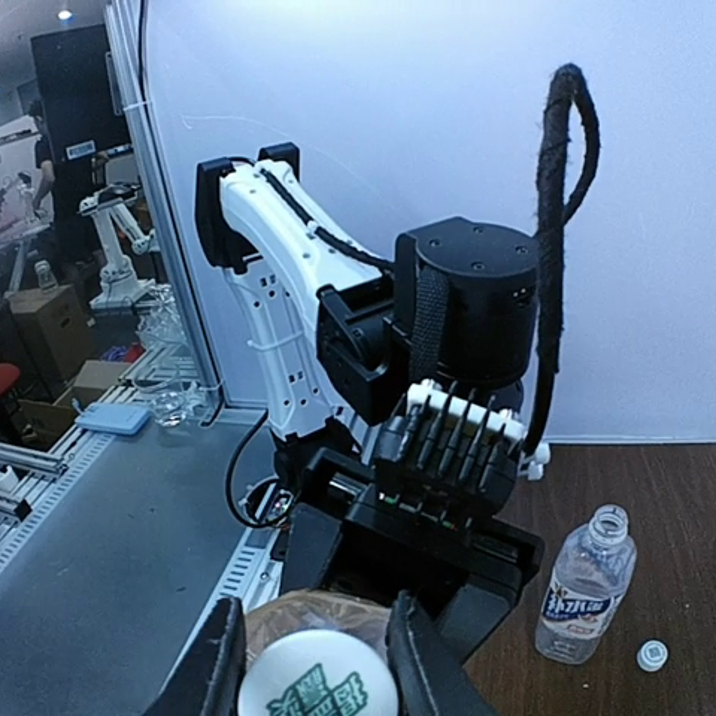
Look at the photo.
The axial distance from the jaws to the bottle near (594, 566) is 169 millimeters.
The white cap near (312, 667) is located 16 millimeters from the end effector's fingertips.
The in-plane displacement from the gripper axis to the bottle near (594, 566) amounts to 217 millimeters right and 190 millimeters down.
